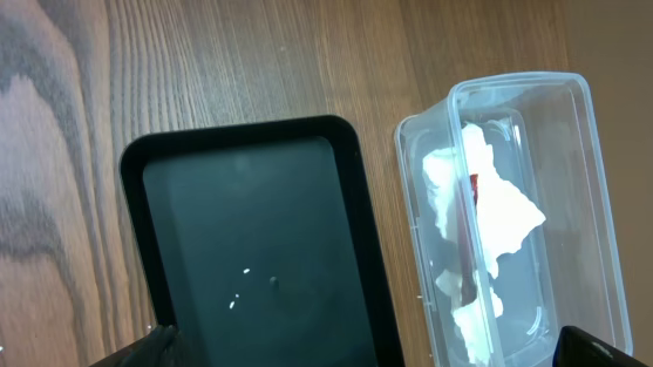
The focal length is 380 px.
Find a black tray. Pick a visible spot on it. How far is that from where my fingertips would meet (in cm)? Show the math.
Where the fingertips would meet: at (369, 346), depth ≈ 9.5 cm
Black tray: at (267, 253), depth ≈ 34.5 cm
Ahead = object depth - fingertip depth = 34.5 - 9.5 = 25.0 cm
Right of the fingertips ≈ -9.5 cm
Down from the fingertips ≈ 0.4 cm
Total distance = √(ahead² + right² + down²) = √(25.0² + (-9.5)² + 0.4²) = 26.7 cm
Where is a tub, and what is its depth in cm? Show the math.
Position in the image: (584, 211)
Edges: (417, 267), (614, 233)
Apparent size = √((614 - 417)² + (267 - 233)²) = 200 px
Actual size ≈ 21.4 cm
Distance = focal length · actual size / apparent size = 380 · 21.4 / 200 = 40.7 cm
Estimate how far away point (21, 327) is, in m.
0.269
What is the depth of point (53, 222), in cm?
27.9
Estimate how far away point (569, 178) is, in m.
0.435
